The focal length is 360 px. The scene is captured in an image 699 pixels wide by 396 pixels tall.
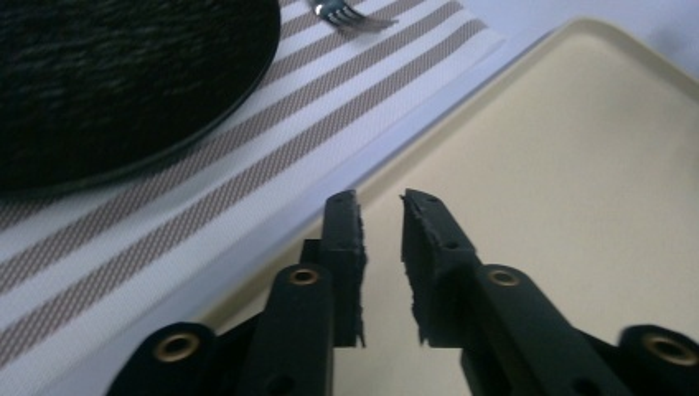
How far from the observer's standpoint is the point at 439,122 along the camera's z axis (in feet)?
0.598

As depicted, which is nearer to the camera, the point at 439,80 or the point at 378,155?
the point at 378,155

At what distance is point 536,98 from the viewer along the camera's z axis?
222mm

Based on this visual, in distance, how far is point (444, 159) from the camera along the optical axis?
18.5 cm

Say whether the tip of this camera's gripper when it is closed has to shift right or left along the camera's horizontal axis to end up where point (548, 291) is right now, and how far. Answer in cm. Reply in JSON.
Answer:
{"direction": "right", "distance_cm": 8.1}

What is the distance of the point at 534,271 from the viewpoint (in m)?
0.166

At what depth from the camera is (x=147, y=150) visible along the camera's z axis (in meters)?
0.135

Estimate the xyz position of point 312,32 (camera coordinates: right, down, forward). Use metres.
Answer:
(-0.022, -0.100, 0.216)

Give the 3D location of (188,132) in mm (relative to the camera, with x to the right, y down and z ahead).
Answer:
(-64, -26, 142)

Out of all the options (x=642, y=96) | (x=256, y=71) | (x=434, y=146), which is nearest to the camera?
(x=256, y=71)

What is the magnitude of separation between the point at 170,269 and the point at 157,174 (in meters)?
0.044

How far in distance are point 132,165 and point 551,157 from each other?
20.6 centimetres

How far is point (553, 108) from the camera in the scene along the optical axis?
22.1cm

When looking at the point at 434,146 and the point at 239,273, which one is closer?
the point at 239,273

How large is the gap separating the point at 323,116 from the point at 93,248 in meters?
0.117

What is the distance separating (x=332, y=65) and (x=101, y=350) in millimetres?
172

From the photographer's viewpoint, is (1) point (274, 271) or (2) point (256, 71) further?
(2) point (256, 71)

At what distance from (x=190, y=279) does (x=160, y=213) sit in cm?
3.2

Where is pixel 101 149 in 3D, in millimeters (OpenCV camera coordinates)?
(-96, -19, 137)

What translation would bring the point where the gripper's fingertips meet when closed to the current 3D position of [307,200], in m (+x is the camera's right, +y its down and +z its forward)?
(-0.029, -0.006, 0.050)

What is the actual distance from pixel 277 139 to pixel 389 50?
9.9cm

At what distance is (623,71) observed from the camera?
0.254 m

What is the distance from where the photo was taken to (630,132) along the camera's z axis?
0.738 feet

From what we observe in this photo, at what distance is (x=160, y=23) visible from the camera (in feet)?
0.602

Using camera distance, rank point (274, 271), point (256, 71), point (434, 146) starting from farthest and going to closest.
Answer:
1. point (434, 146)
2. point (256, 71)
3. point (274, 271)

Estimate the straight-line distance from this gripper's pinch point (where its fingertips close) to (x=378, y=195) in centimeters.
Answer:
5.3

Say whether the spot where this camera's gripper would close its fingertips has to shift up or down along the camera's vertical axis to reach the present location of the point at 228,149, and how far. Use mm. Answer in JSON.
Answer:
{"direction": "up", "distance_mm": 30}
